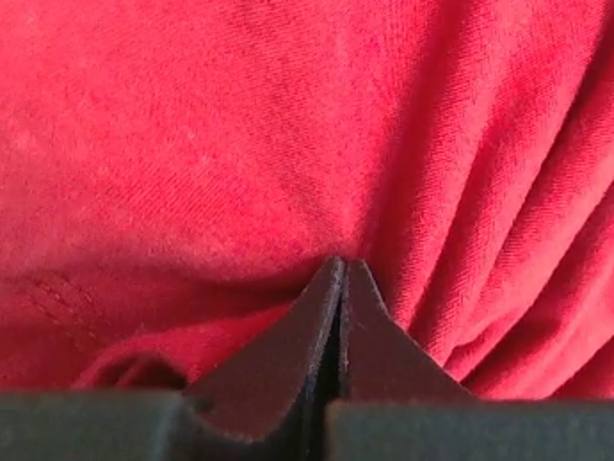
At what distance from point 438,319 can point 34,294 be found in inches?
3.30

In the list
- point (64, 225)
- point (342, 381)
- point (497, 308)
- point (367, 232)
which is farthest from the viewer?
point (497, 308)

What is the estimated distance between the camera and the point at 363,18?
12.5 centimetres

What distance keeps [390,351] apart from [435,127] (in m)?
0.058

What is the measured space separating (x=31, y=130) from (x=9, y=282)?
0.089 ft

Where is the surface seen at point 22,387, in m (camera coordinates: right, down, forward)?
(-0.051, 0.028, 0.131)

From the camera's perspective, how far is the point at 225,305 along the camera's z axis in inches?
5.57

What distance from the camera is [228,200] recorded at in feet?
0.422

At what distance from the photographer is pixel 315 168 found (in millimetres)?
133

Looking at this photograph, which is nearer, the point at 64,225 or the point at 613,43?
the point at 64,225

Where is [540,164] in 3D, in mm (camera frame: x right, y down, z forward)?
(53, -15, 154)

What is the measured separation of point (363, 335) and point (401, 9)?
64 millimetres

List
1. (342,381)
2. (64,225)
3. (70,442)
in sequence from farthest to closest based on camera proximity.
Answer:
1. (64,225)
2. (342,381)
3. (70,442)

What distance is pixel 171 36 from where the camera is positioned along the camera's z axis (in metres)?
0.114

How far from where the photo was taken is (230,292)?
141mm

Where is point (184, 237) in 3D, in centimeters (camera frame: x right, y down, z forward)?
(-2.2, 0.1, 12.7)

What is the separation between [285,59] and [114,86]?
29 mm

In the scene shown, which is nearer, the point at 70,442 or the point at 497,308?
the point at 70,442

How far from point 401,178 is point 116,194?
56mm

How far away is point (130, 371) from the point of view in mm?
133

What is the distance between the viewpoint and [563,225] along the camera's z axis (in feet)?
0.535

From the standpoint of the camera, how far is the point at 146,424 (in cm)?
3.6
